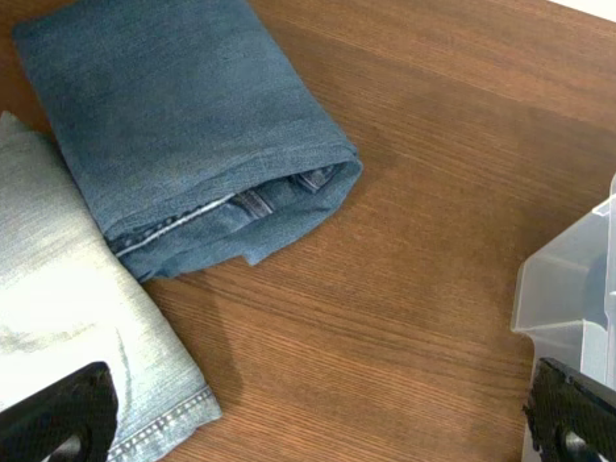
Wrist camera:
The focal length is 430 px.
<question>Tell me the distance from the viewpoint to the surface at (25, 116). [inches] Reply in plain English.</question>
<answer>The depth is 14.4 inches.</answer>
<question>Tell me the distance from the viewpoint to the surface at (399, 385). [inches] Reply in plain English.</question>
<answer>It's 12.3 inches away.</answer>
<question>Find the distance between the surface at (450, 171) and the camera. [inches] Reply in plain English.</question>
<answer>14.8 inches or so.</answer>
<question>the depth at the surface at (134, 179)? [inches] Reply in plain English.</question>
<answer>It's 11.4 inches away.</answer>
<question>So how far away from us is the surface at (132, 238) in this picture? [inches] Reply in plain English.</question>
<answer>I'd estimate 11.5 inches.</answer>
